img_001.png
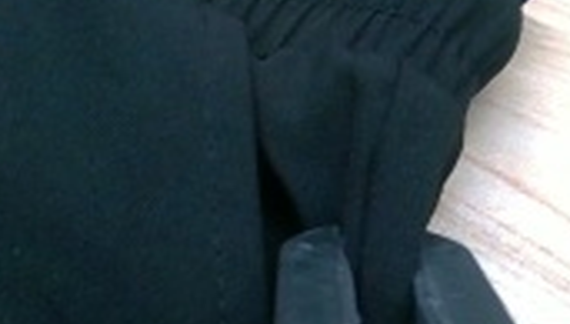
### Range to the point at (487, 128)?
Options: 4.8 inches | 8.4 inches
4.8 inches

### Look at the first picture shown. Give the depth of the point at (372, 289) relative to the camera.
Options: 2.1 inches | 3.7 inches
3.7 inches

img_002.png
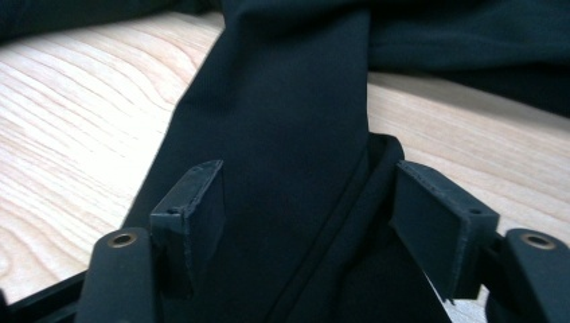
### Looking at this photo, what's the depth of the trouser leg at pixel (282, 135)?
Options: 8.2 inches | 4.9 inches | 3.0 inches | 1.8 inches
4.9 inches

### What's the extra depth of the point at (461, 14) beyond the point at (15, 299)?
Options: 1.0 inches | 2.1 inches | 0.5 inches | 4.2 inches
2.1 inches

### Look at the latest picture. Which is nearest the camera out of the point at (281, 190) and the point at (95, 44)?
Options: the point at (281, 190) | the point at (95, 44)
the point at (281, 190)

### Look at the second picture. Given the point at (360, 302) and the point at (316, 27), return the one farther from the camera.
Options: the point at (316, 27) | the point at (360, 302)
the point at (316, 27)

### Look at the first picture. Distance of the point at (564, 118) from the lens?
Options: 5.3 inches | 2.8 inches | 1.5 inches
5.3 inches

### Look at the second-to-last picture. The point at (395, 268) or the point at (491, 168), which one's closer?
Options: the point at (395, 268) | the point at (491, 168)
the point at (395, 268)

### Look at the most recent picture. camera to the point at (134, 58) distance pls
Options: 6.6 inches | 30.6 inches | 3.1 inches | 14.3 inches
6.6 inches

